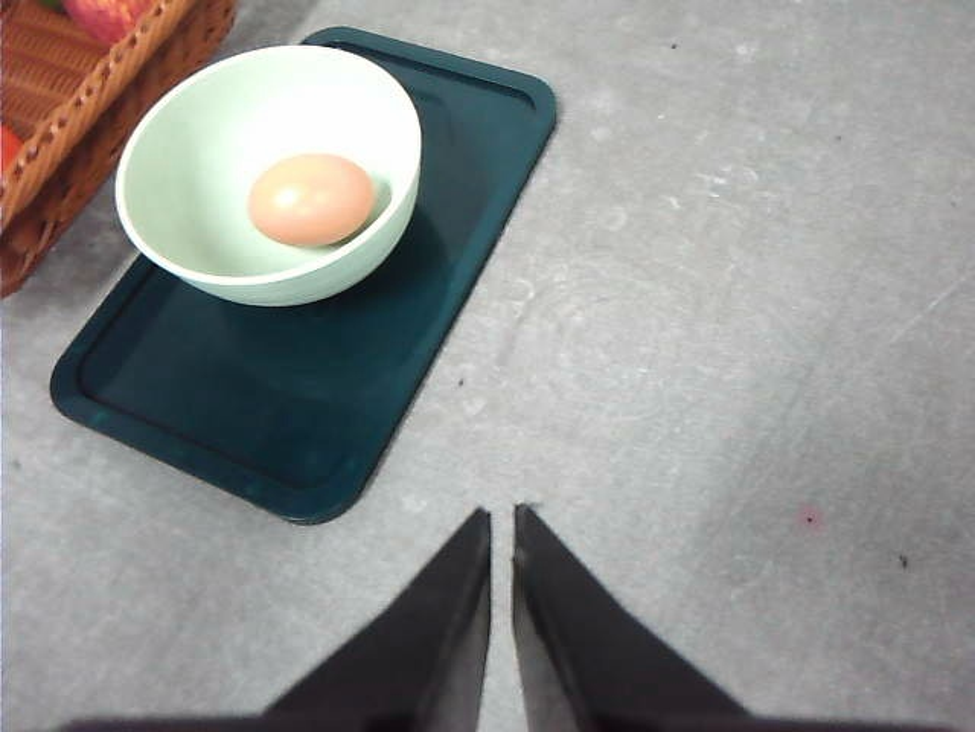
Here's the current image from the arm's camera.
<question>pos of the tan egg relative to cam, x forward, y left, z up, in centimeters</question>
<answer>31.4, 8.5, 7.4</answer>
